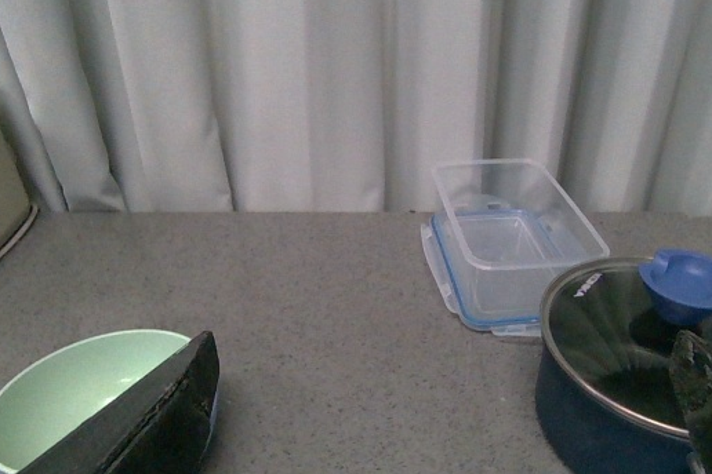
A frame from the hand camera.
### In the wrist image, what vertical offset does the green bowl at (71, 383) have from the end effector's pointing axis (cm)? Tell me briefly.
Approximately 22.2 centimeters down.

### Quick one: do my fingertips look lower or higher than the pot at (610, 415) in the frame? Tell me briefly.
In the frame, the fingertips appear higher than the pot at (610, 415).

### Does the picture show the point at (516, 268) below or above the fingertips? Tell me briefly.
The point at (516, 268) appears above the fingertips in the picture.

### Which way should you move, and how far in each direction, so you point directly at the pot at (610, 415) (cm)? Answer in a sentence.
Move 12.2 centimeters to the right and 18.9 centimeters down to align with the pot.

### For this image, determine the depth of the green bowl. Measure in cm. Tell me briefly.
Close to 38.5 centimeters.

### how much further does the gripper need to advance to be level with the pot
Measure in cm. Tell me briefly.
Roughly 14.5 centimeters ahead of the tips.

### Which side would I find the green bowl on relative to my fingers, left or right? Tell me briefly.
The green bowl? left.

